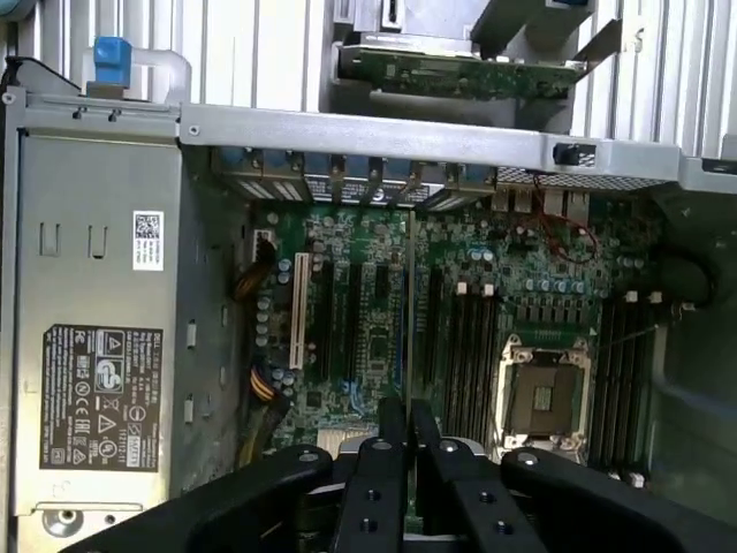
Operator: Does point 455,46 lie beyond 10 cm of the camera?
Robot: Yes.
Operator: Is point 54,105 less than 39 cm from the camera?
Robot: Yes.
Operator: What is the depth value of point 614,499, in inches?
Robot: About 3.3 in.
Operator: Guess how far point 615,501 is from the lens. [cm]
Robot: About 8.4 cm.
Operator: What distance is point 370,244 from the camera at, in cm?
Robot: About 35.0 cm.
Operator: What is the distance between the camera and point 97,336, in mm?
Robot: About 195 mm.
